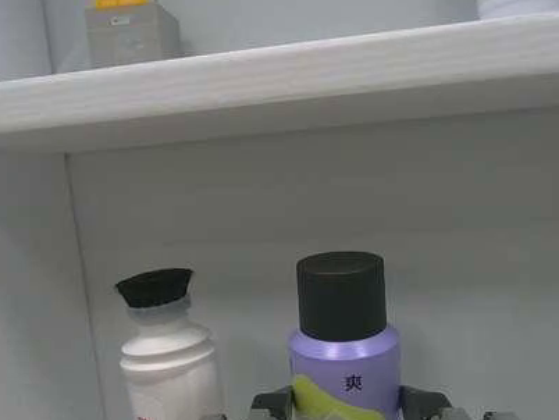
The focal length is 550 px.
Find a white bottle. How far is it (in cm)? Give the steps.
Pixel: (166, 384)
Edges: (127, 390), (217, 372)
Size in the image = √((217 − 127)² + (390 − 372)²) = 92 px
True size ≈ 3.6 cm
Depth = focal length × true size ÷ size in the image = 550 × 3.6 ÷ 92 = 21.5 cm
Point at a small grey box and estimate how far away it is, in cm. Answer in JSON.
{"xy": [131, 31], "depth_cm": 22.4}
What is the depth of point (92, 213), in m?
0.278
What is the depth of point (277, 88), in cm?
16.9
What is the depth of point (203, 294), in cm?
27.6
